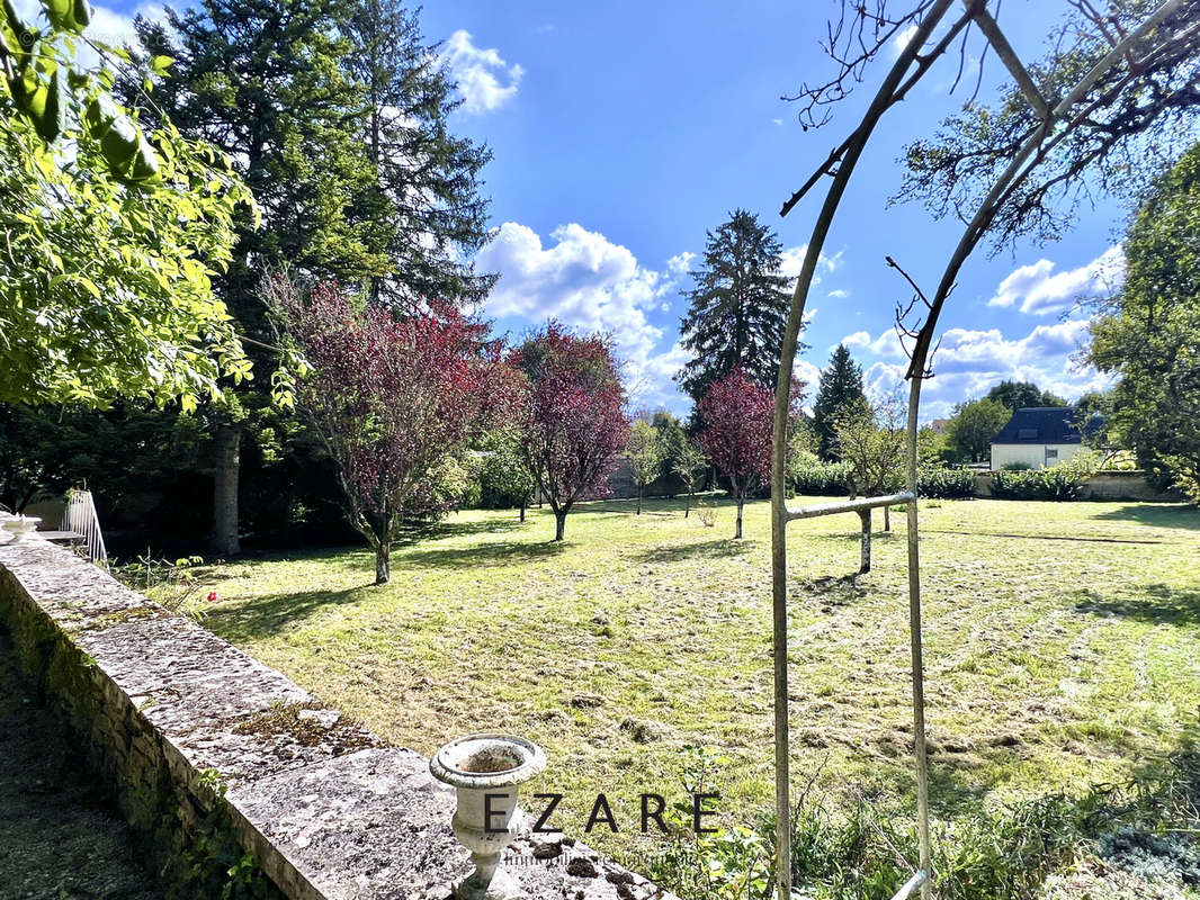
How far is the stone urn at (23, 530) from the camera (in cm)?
611.3
